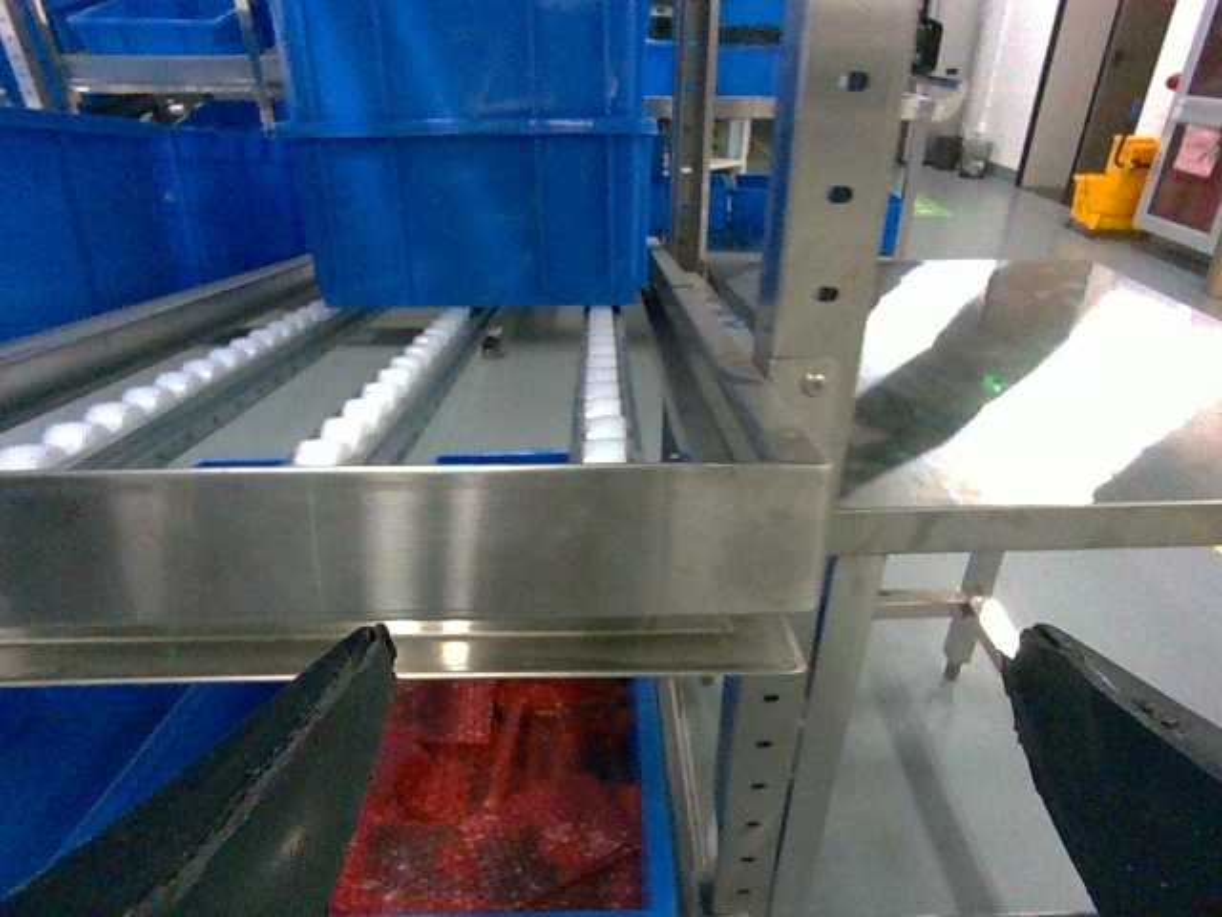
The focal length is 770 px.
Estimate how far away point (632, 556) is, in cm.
30.7
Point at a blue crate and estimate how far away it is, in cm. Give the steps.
Position in the image: (367, 62)
Edge pixels: (283, 63), (642, 63)
Size in pixels = 642 - 283 = 359 px
Actual size ≈ 31.4 cm
Distance from the camera = focal length * actual size / size in pixels = 770 * 31.4 / 359 = 67.3 cm
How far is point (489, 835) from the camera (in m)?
0.69
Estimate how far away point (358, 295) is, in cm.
75.4
